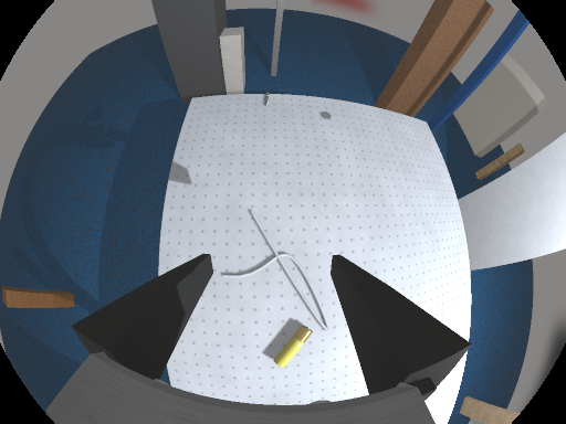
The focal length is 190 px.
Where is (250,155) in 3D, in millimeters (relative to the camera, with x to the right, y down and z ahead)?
(-53, -93, 305)

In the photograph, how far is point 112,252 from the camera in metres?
0.836

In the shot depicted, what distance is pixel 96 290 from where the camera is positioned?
0.741 meters

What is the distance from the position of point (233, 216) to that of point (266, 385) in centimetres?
25.7

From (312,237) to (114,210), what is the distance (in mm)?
1294

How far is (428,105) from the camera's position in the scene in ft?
5.296

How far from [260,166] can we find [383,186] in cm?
21.7

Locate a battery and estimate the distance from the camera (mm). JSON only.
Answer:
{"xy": [293, 346], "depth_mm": 208}

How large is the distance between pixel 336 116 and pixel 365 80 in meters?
1.821

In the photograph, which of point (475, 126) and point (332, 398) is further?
point (475, 126)

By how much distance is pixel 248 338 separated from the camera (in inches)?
8.69

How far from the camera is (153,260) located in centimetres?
86.5

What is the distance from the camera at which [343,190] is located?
0.302m

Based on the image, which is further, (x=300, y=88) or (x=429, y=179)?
(x=300, y=88)

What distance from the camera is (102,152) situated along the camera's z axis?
1.025 meters

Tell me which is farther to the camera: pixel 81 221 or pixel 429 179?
pixel 81 221

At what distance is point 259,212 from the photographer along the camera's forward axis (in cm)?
27.7

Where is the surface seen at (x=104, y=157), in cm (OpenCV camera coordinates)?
(-139.6, -42.8, 101.6)
